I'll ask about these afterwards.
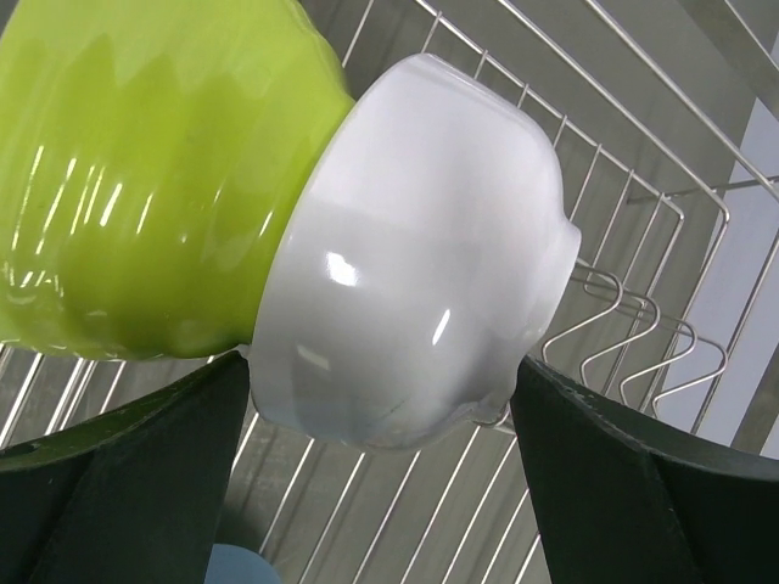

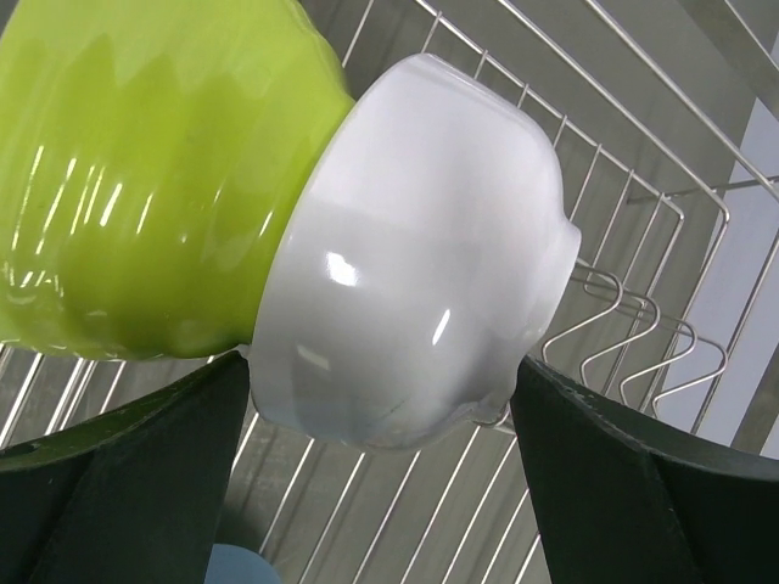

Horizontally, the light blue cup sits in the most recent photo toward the left.
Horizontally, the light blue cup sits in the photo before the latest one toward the left.
